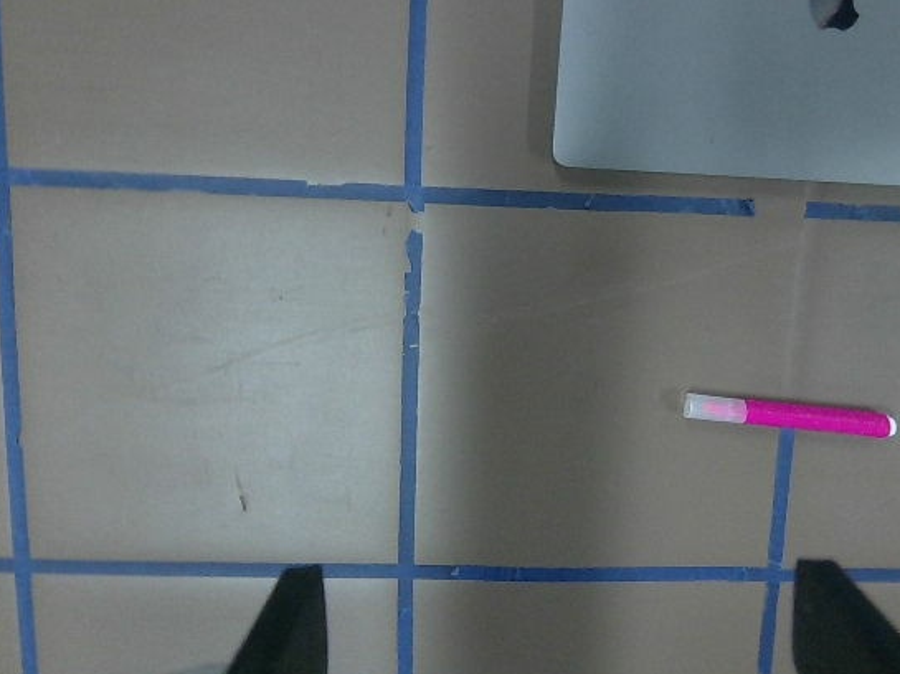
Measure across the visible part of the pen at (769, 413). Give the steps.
True span ≈ 13.6 cm
Opposite edges: (682, 405), (898, 426)
Span in pixels = √((898 − 682)² + (426 − 405)²) = 217 px
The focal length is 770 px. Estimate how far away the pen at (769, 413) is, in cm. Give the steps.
Depth = focal length × true span / span in pixels = 770 × 13.6 / 217 = 48.3 cm
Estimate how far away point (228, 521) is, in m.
0.483
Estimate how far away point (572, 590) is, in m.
0.500
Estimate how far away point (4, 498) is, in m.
0.475
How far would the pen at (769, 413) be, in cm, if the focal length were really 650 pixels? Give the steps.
Depth = focal length × true span / span in pixels = 650 × 13.6 / 217 = 40.7 cm
